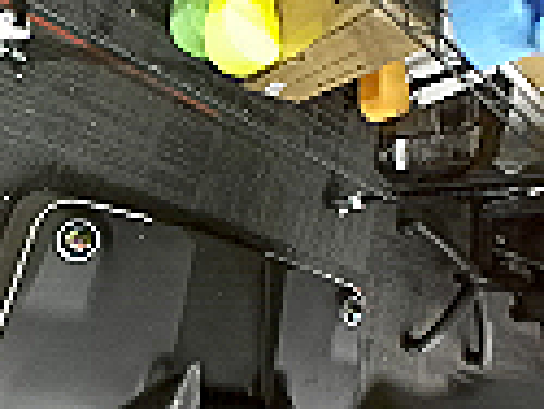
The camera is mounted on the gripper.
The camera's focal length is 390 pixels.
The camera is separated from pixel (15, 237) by nineteen inches.
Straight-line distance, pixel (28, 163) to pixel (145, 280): fourteen inches.
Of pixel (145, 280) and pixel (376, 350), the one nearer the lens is pixel (145, 280).
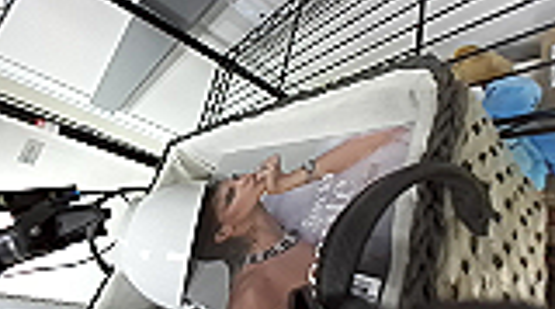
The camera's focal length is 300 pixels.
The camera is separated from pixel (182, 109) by fifty-one inches.
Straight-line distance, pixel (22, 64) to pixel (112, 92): fifteen inches.
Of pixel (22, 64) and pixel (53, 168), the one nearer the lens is pixel (22, 64).
